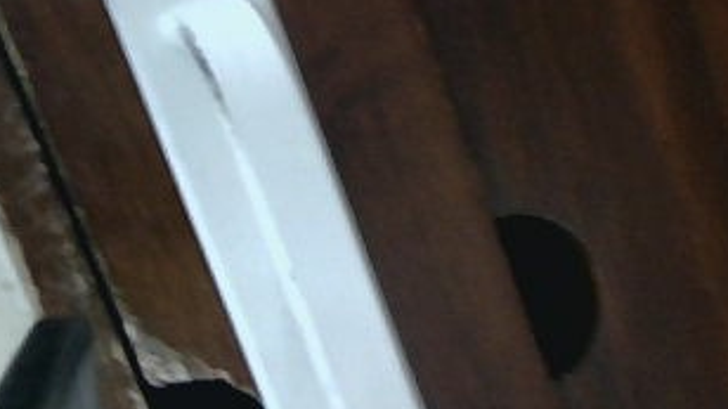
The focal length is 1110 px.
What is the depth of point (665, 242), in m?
0.25
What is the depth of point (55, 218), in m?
0.21
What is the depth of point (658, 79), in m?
0.25
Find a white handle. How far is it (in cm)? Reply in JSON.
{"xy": [192, 13], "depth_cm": 20.6}
